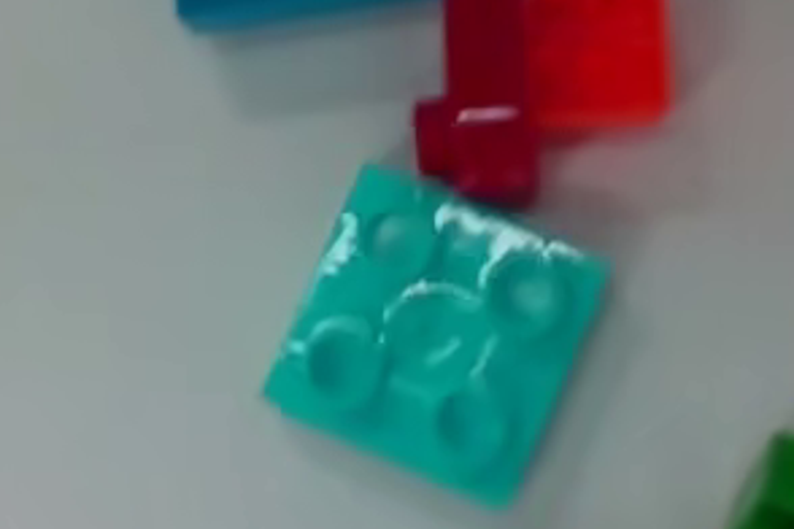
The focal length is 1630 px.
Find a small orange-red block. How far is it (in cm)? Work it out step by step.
Location: (595, 33)
Opposite edges: (529, 60), (669, 48)
Apparent span = √((669 - 529)² + (60 - 48)²) = 141 px
Real span ≈ 1.6 cm
Distance from the camera = focal length · real span / apparent span = 1630 · 1.6 / 141 = 18.5 cm
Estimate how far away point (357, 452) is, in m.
0.20
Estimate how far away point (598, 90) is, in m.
0.19
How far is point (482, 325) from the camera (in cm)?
19.0
